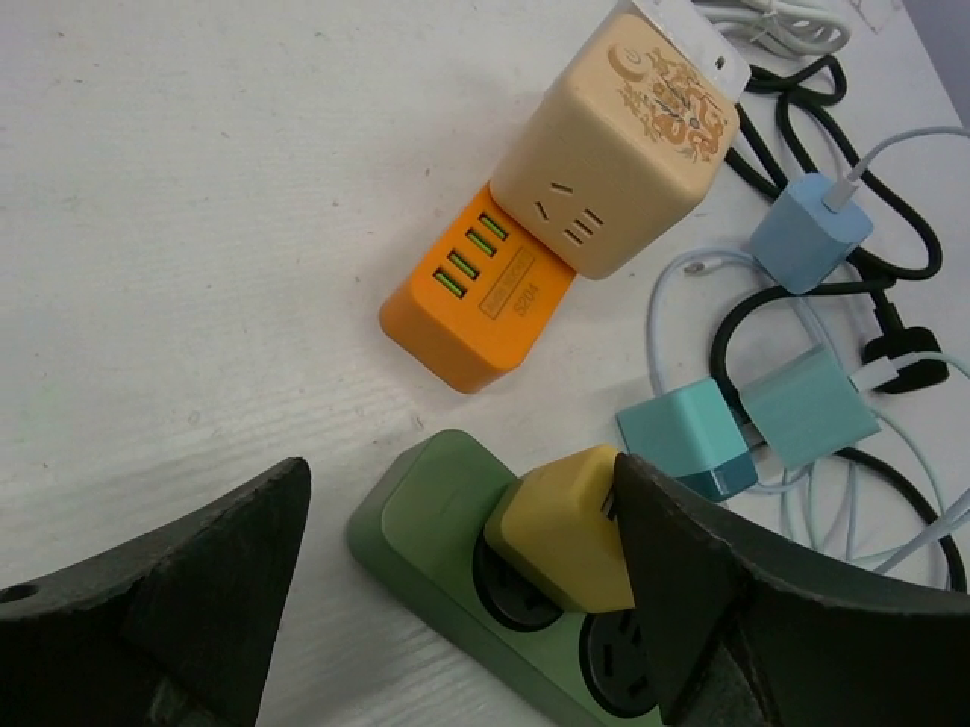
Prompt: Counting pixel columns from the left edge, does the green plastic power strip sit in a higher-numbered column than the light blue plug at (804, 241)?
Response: No

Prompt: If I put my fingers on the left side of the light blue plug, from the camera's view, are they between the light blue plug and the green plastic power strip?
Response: Yes

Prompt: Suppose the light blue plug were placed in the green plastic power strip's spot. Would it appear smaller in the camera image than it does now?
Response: No

